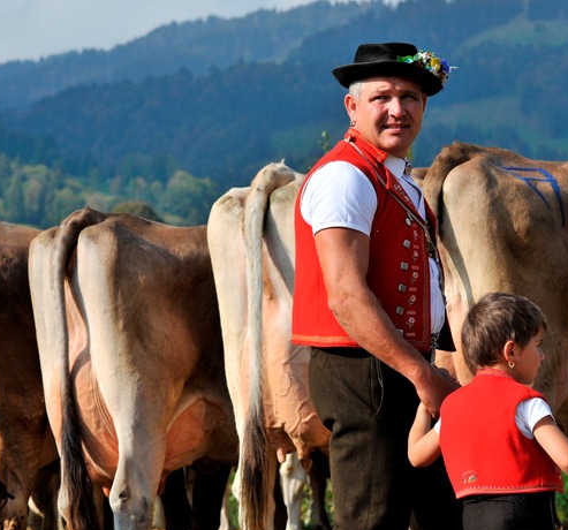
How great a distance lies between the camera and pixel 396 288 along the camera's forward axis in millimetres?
3907

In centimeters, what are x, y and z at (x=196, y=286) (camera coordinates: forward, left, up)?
(662, 51, -12)

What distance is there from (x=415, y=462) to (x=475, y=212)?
2052mm

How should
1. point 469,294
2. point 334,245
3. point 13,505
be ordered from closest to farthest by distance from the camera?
point 334,245
point 469,294
point 13,505

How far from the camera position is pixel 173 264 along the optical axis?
6.51m

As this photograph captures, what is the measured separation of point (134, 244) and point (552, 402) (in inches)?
95.4

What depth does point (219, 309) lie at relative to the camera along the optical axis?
6352mm

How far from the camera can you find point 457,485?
373cm

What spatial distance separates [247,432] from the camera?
5859mm

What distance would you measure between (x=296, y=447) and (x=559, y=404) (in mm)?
1393

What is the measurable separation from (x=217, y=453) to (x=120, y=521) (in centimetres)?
97

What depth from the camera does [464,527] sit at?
3777 millimetres

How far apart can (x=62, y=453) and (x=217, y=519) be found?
1354mm

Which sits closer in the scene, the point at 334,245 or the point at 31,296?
the point at 334,245

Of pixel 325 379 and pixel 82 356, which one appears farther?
pixel 82 356

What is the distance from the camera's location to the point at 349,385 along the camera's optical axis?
3890 millimetres

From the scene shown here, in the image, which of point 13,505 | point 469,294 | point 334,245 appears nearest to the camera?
point 334,245

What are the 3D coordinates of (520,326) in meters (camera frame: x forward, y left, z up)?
(3.69, -0.76, -0.20)

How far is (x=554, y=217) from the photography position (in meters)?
5.70

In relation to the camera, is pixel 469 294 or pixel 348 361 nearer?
pixel 348 361

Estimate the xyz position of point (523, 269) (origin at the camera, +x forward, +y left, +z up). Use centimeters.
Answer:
(558, -116, -2)

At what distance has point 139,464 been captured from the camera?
20.0 ft

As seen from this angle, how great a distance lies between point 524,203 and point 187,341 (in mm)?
2069
